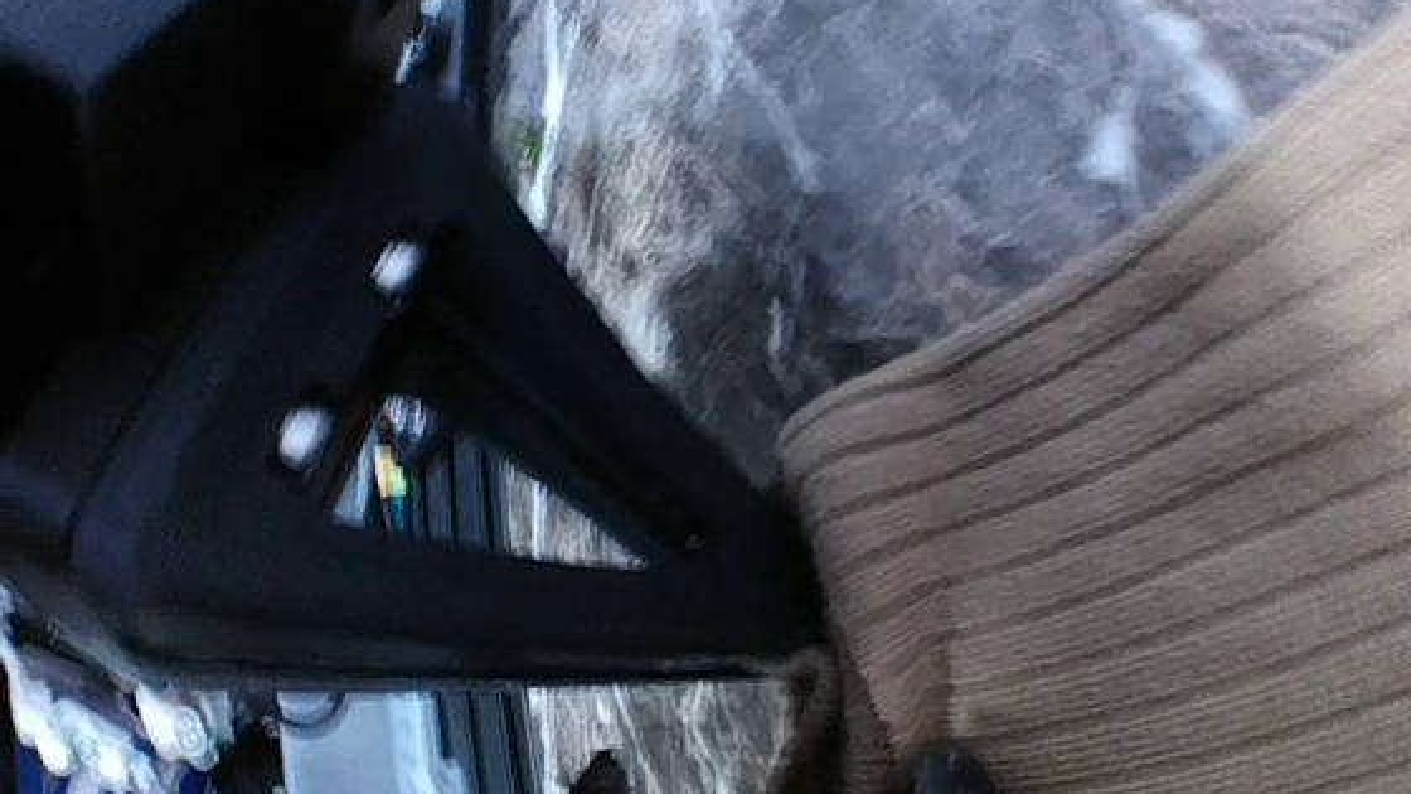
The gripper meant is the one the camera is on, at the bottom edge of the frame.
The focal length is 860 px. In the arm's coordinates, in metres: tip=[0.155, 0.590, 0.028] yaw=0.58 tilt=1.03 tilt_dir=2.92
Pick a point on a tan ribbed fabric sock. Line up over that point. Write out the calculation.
Tan ribbed fabric sock: at (1228, 538)
Spot straight below the gripper: (860, 771)
Error right in the picture ≈ 0.047 m
Error up in the picture ≈ 0.029 m
Picture right, in the arm's axes = (cos(yaw), sin(yaw)) = (cos(0.58), sin(0.58)) = (0.836, 0.548)
Picture up, in the arm's axes = (-sin(yaw), cos(yaw)) = (-0.548, 0.836)
Move = error right × picture right + error up × picture up = 0.047 × (0.836, 0.548) + 0.029 × (-0.548, 0.836) = (0.023, 0.050) m
Goal = tip + move = (0.155, 0.590) + (0.023, 0.050) = (0.178, 0.640) m
Distance to move = √(0.023² + 0.050²) = 0.055 m
Lined up to begin with (within 0.02 m)? 0.055 ≥ 0.02, so no
